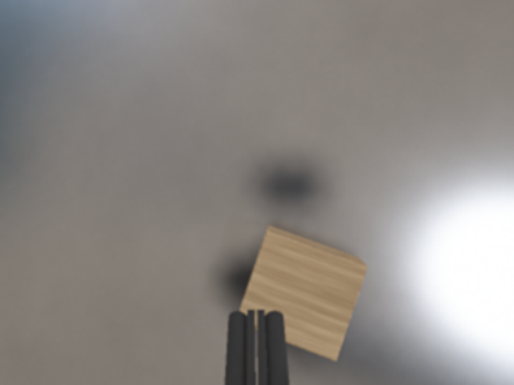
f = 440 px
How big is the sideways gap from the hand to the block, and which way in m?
0.023 metres to the right
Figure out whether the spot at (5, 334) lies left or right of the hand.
left
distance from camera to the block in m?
0.193 metres
